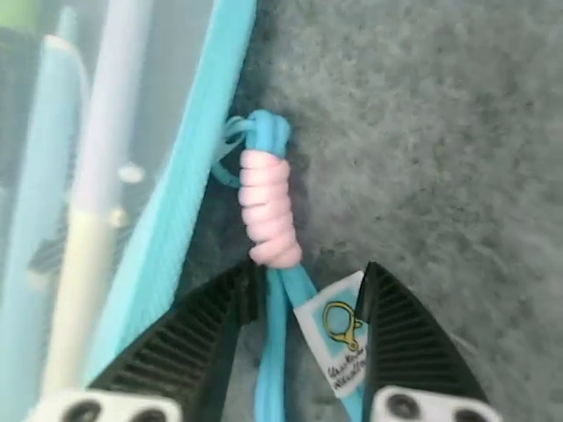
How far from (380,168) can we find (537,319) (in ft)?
0.248

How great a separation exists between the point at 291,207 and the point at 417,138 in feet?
0.154

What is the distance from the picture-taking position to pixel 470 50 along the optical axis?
130mm

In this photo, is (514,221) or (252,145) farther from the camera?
(514,221)

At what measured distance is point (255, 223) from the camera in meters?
0.110

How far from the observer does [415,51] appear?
129 millimetres

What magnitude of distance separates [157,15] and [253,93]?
3.4cm

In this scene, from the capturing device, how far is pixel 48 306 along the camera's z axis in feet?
0.343

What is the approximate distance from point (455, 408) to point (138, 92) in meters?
0.107

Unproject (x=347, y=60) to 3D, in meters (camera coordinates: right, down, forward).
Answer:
(0.018, -0.048, 0.127)

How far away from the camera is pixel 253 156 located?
10.8 cm

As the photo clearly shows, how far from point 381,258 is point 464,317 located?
35 mm

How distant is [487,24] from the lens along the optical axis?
13.0 cm

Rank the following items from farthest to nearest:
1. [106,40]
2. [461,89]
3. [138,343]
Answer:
[461,89]
[106,40]
[138,343]

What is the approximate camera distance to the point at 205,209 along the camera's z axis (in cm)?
12.5

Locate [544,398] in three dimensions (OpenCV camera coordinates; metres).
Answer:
(0.089, 0.065, 0.138)

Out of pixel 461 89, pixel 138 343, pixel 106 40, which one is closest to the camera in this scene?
pixel 138 343

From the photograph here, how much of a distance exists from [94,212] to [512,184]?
0.130 m

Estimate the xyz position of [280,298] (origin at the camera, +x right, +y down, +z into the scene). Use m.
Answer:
(-0.003, 0.027, 0.125)

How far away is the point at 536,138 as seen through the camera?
13.4 centimetres

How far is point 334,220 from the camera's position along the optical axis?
129mm

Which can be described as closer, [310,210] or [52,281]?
[52,281]
